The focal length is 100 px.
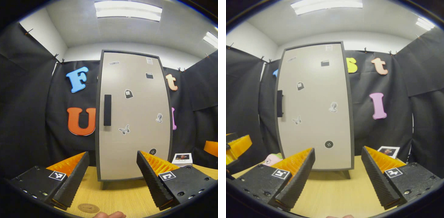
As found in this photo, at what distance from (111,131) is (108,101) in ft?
0.470

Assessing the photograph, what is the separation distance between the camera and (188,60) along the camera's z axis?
1313 mm

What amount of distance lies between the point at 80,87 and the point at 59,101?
10.78 inches

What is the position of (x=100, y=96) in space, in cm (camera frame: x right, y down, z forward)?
(-3.6, -5.9, 42.0)

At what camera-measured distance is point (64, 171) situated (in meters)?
0.081

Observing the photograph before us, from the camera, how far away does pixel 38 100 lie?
724mm

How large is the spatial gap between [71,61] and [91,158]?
1262 millimetres

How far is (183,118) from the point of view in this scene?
86.1 centimetres

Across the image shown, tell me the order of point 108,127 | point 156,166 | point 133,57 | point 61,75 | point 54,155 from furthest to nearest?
point 61,75
point 54,155
point 133,57
point 108,127
point 156,166

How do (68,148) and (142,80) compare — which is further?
(68,148)

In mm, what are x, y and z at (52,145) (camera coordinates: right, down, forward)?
(-566, 403, 788)

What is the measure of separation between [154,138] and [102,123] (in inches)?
9.88

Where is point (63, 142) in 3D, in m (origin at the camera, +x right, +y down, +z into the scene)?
(-0.442, 0.358, 0.802)

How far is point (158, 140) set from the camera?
1.289 ft

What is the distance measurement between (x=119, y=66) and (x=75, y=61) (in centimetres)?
84.9

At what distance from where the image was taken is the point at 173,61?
4.374 ft

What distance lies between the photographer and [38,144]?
0.647 meters

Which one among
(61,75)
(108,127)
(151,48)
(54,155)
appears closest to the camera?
(108,127)

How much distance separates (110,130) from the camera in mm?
396

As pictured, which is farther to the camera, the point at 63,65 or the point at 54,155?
the point at 63,65

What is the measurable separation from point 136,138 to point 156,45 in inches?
84.76

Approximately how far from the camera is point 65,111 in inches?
34.30

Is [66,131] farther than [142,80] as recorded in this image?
Yes
